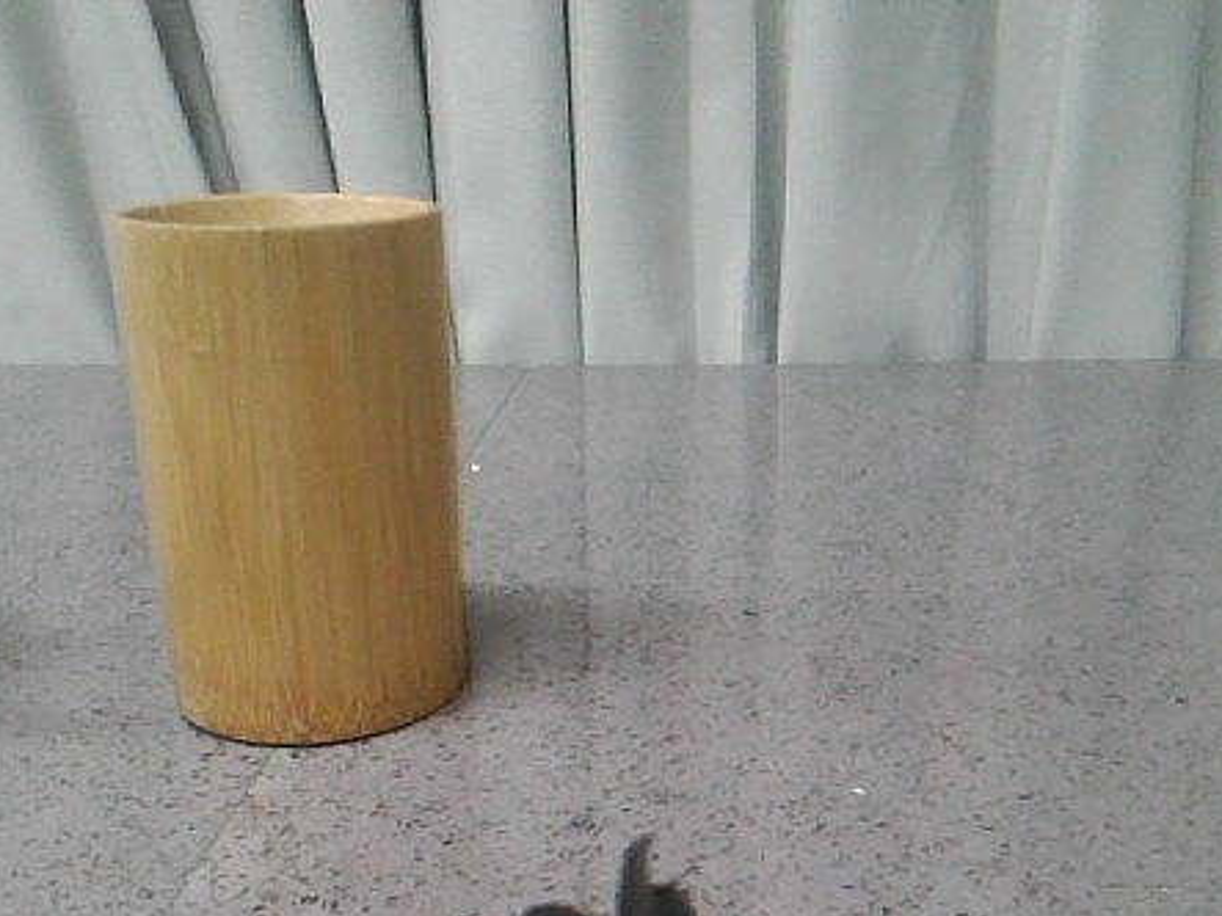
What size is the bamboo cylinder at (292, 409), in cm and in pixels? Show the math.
Physical size ≈ 14.9 cm
Edge pixels: (272, 196), (324, 740)
Apparent size = sqrt((324 - 272)^2 + (740 - 196)^2) = 546 px
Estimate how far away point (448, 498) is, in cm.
35.8
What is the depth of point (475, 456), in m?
0.61
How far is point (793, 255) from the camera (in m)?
0.73
